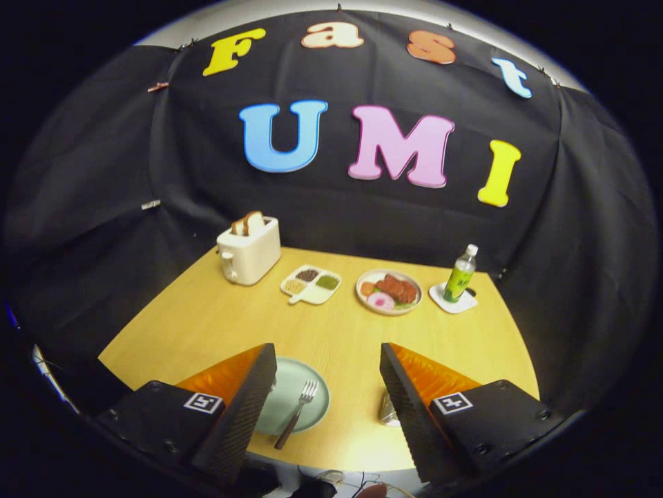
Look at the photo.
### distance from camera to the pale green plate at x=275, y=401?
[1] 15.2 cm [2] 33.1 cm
[2] 33.1 cm

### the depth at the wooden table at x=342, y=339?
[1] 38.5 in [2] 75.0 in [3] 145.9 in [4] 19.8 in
[4] 19.8 in

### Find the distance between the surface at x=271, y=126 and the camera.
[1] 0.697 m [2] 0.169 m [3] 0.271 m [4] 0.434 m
[1] 0.697 m

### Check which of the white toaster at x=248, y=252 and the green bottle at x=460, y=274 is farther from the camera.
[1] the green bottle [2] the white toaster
[2] the white toaster

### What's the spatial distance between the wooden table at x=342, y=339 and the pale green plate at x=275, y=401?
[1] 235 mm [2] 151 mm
[1] 235 mm

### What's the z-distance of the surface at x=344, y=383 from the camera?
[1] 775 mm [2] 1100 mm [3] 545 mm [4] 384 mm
[4] 384 mm

